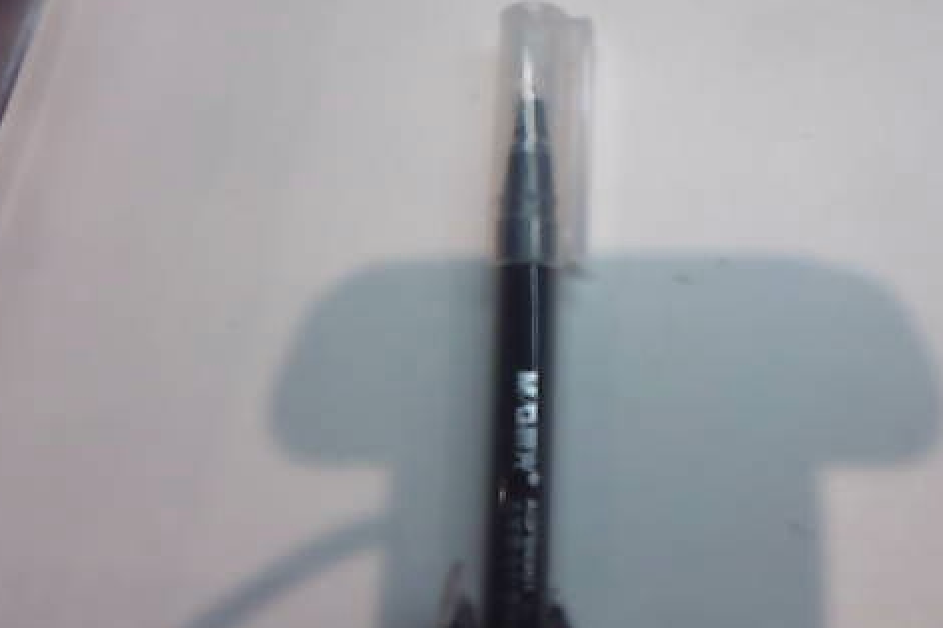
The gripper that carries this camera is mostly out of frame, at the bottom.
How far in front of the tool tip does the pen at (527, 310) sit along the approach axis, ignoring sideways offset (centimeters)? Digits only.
3.3
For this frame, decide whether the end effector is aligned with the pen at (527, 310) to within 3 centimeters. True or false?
True.
